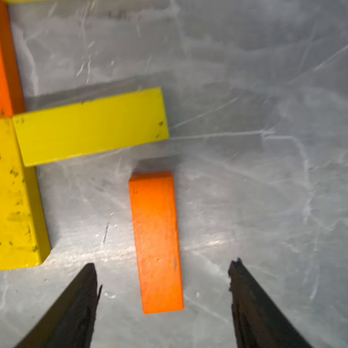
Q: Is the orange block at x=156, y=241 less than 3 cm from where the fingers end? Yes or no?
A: no
